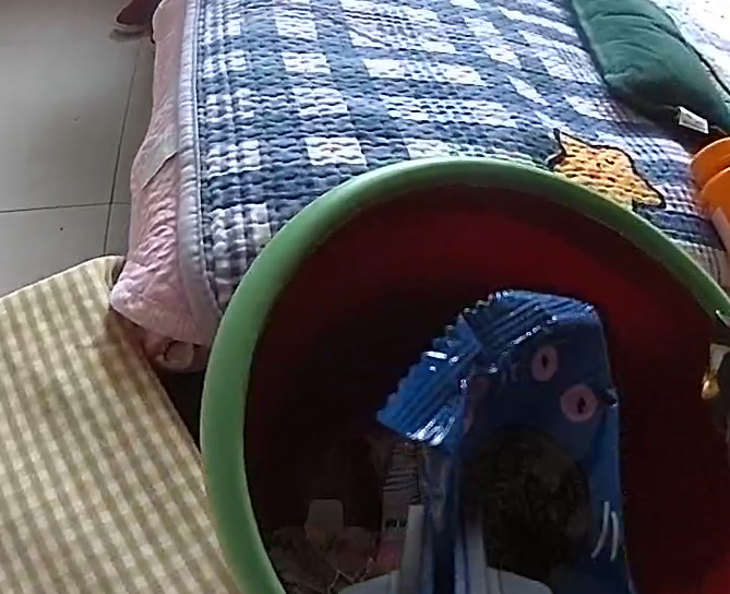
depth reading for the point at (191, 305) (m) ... 0.341
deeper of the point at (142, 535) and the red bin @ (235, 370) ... point at (142, 535)
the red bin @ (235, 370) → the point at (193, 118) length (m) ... 0.259
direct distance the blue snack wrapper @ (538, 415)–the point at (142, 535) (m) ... 0.226
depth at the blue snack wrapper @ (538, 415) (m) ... 0.127
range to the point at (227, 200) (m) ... 0.365
